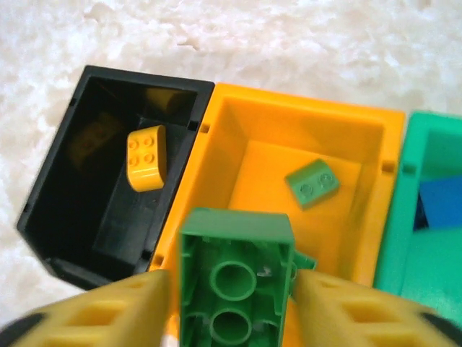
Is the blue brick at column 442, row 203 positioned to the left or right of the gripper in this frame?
Pretty sure it's right.

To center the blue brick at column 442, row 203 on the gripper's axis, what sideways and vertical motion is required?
It's 135 mm right and 21 mm down in the gripper's frame.

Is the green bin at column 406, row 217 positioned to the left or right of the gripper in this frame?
Pretty sure it's right.

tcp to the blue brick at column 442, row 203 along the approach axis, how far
The blue brick at column 442, row 203: 85 mm.

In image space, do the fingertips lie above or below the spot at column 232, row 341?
The fingertips appear above the spot at column 232, row 341 in the picture.

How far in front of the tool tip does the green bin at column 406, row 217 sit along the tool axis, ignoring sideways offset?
52 mm.

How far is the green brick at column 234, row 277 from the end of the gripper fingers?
That's about 7 mm.

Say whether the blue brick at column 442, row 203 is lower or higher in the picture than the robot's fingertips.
In the picture, the blue brick at column 442, row 203 appears higher than the robot's fingertips.

